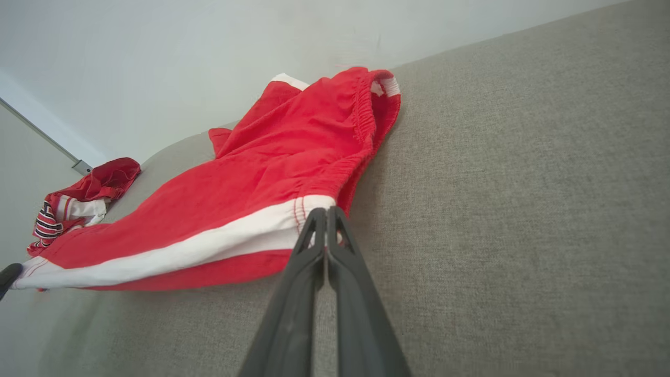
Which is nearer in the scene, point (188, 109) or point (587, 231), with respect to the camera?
point (587, 231)

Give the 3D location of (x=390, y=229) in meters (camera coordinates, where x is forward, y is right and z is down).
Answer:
(0.168, 0.036, 0.013)

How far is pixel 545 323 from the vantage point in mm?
110

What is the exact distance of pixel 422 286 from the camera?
140 mm

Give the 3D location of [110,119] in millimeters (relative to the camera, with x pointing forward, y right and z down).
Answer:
(803, -728, -290)

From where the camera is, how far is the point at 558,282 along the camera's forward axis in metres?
0.12

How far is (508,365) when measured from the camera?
10.8 cm

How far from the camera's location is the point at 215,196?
26.1 centimetres

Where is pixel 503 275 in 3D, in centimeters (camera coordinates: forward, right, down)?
(12.7, 8.4, 3.3)

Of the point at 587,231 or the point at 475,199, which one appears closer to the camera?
the point at 587,231

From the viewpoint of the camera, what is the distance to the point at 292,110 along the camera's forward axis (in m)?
0.30

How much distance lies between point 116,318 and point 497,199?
35.2cm

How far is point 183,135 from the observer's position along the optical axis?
77.2 centimetres

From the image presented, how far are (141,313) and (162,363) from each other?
6.6 cm

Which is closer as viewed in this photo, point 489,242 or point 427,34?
point 489,242

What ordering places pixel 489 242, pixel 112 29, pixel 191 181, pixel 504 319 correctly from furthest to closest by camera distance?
1. pixel 112 29
2. pixel 191 181
3. pixel 489 242
4. pixel 504 319

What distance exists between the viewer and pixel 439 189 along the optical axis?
6.70 inches

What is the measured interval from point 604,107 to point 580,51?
0.09 m

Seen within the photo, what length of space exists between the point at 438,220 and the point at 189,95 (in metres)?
0.74

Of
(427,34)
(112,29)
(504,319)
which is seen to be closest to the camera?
(504,319)

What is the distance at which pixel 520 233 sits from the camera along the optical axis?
13.4 centimetres

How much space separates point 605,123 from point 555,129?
0.03m

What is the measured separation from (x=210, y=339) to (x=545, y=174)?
247 mm
